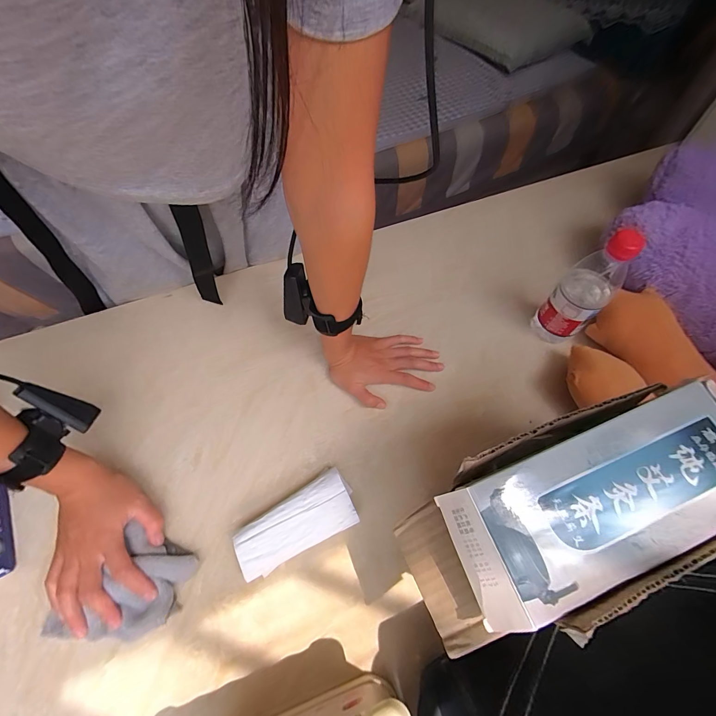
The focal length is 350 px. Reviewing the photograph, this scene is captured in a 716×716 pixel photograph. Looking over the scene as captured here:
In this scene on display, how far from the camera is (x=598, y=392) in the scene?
410mm

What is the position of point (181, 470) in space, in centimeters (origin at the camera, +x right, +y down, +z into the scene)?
(-21.8, 13.9, 43.0)

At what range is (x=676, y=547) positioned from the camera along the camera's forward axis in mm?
225

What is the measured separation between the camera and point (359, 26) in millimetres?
182

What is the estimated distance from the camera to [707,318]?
1.490ft

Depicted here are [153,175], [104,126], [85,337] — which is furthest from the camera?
[85,337]

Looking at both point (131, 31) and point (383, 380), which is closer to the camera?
point (131, 31)

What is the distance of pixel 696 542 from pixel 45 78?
437 mm

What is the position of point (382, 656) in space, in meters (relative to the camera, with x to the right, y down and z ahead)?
(0.024, 0.293, 0.343)

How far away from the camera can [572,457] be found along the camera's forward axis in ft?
0.804

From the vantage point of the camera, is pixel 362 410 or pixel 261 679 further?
pixel 362 410

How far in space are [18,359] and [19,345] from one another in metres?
0.028

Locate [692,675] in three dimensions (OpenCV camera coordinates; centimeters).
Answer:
(24.8, 23.6, 26.0)

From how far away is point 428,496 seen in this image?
16.21 inches

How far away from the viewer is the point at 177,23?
15.7 cm

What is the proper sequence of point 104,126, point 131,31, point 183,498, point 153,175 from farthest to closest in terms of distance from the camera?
point 183,498
point 153,175
point 104,126
point 131,31

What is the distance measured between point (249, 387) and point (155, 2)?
15.33 inches

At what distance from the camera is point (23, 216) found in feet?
1.258

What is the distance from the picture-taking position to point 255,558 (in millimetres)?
357

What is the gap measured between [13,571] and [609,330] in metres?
0.782

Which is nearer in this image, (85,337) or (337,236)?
(337,236)

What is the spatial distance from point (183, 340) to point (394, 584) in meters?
0.426

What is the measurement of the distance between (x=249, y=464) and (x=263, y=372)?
12.7cm
